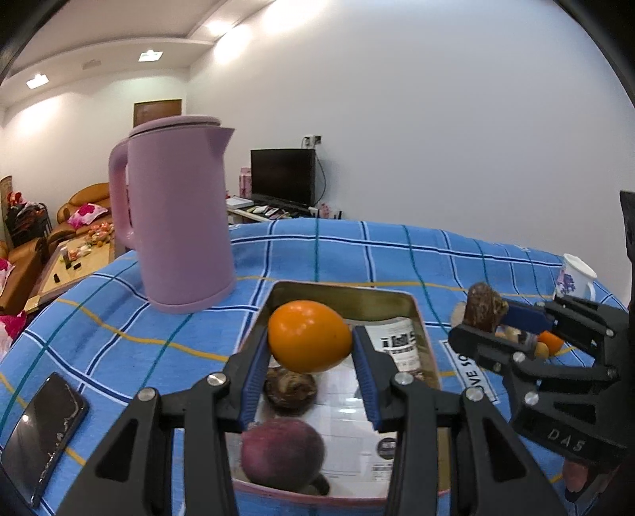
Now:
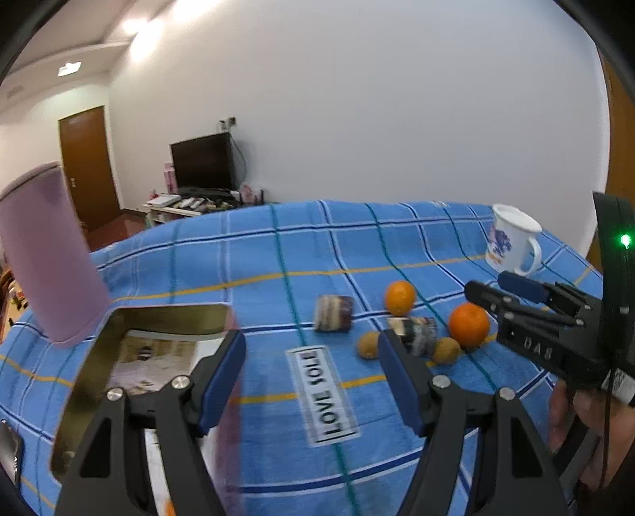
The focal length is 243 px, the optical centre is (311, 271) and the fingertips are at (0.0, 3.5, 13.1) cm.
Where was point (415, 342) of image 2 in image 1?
[526, 341]
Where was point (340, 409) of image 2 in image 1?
[485, 384]
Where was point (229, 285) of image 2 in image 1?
[375, 284]
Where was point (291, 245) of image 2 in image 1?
[422, 260]
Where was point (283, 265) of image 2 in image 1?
[419, 276]
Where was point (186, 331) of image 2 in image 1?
[347, 315]
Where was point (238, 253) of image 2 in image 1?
[380, 258]
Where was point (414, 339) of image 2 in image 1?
[526, 338]
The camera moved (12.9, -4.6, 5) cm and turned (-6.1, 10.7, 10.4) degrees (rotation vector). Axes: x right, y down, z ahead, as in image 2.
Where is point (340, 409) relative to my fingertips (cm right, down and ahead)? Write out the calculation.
In image 1: (485, 384)
Lens distortion: too large to triangulate
Depth by eye ≈ 16.6 cm
Right of the camera ≈ 2.3 cm
Down from the camera ≈ 10.7 cm
Offset = (right, down, depth) − fingertips = (2.3, 10.7, 16.6) − (0.0, 3.5, 13.1) = (2.3, 7.2, 3.5) cm
Between the fingers? no
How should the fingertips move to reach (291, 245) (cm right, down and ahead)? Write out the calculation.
In image 1: (422, 260)
Lens distortion: too large to triangulate
Depth by eye ≈ 33.6 cm
Right of the camera = (x − centre x) × depth ÷ focal length = (291 − 311) × 33.6 ÷ 243 = -2.8 cm
Down from the camera = (y − centre y) × depth ÷ focal length = (245 − 271) × 33.6 ÷ 243 = -3.6 cm
Offset = (right, down, depth) − fingertips = (-2.8, -3.6, 33.6) − (0.0, 3.5, 13.1) = (-2.8, -7.1, 20.5) cm
Between the fingers? no
